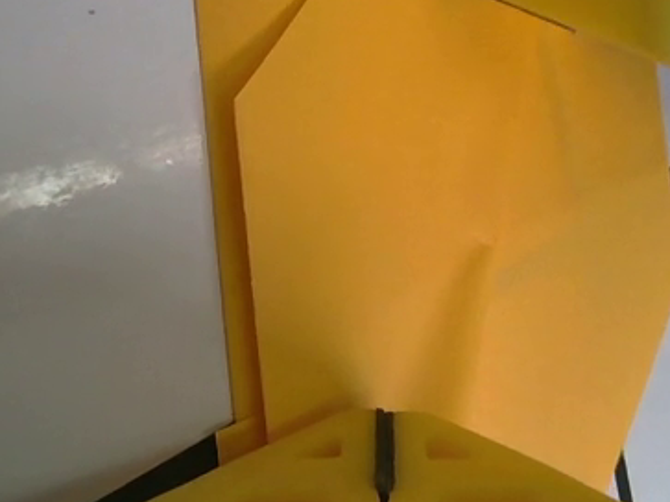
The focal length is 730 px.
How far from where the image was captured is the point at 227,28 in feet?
0.27

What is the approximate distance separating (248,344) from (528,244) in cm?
5.3

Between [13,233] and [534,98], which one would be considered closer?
[13,233]

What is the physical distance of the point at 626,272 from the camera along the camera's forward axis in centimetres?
13.5

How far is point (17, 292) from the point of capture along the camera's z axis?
0.07 meters

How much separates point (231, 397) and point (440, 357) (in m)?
0.03

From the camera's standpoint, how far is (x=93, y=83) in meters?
0.07

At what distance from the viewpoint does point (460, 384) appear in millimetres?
108

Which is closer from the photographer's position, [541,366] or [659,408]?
[541,366]

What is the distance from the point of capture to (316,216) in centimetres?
9.2

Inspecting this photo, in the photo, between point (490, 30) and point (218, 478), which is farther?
point (490, 30)

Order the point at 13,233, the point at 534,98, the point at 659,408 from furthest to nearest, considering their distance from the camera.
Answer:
1. the point at 659,408
2. the point at 534,98
3. the point at 13,233

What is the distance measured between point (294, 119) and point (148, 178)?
0.78 inches

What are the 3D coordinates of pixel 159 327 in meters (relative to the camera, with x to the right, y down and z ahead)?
(-0.019, 0.008, 0.081)

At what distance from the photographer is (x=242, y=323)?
0.286ft

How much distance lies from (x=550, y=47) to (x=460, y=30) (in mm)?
22

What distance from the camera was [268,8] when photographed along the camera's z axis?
8.6 centimetres

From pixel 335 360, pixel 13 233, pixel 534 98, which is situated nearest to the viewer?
pixel 13 233

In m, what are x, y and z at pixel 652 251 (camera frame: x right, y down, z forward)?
(0.062, 0.000, 0.141)

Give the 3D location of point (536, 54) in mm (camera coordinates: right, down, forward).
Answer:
(33, -32, 116)

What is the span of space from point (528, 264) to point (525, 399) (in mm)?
22

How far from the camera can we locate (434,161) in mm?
104

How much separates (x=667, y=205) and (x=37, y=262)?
119mm
